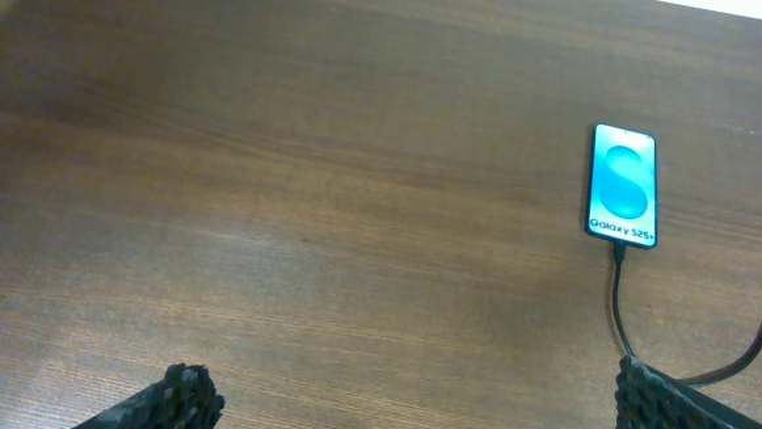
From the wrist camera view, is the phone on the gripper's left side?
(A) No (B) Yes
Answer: (A) No
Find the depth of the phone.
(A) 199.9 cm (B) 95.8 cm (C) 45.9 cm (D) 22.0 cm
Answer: (C) 45.9 cm
